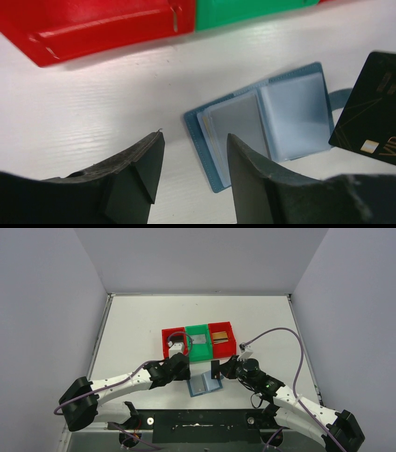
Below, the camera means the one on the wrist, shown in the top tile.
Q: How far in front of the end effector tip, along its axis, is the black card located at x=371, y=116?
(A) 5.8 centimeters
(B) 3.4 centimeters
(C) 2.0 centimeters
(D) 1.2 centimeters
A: B
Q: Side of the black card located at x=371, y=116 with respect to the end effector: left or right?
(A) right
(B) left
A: A
